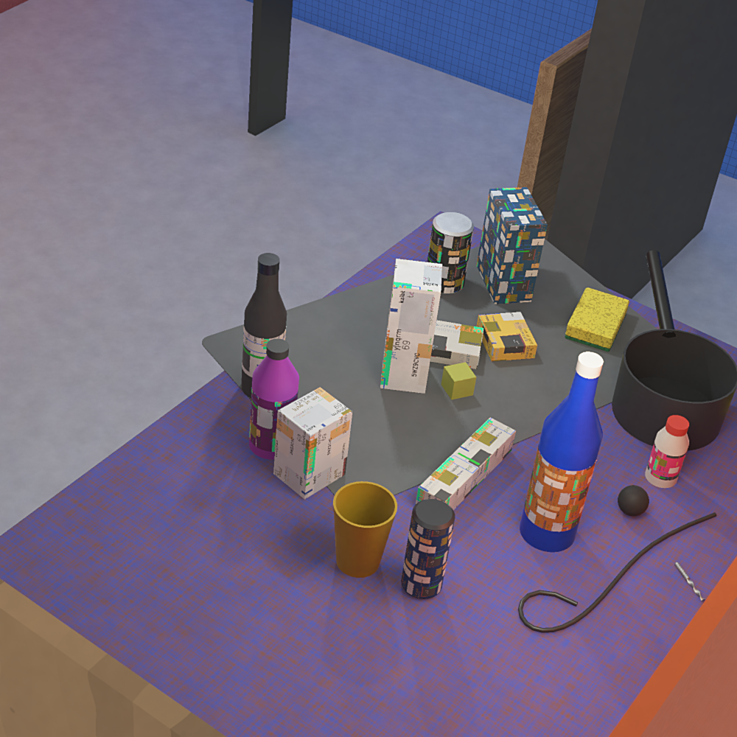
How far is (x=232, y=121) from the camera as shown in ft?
14.548

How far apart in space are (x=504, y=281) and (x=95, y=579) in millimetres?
849

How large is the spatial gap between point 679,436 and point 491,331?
37.4 cm

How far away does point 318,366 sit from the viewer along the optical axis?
2.081m

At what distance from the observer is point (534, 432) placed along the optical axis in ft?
6.601

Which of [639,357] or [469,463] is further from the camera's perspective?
[639,357]

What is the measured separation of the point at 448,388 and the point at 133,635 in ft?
2.073

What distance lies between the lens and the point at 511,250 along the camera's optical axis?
217.9 centimetres

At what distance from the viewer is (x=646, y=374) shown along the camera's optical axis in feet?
6.966

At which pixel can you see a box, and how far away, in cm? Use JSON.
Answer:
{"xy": [511, 245], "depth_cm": 217.2}

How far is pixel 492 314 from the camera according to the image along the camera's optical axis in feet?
7.144

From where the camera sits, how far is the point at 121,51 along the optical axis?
4.731 meters

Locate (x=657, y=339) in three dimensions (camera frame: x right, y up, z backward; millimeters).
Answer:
(436, 44, -2082)

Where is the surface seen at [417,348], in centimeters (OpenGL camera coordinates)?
(7.1, 2.8, -200.3)

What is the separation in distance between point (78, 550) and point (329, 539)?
12.75 inches

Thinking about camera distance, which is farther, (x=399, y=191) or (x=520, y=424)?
(x=399, y=191)

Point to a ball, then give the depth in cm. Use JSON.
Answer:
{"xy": [633, 500], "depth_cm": 187.1}

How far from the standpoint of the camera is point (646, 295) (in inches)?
153.75

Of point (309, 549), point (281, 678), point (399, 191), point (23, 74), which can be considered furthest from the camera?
point (23, 74)
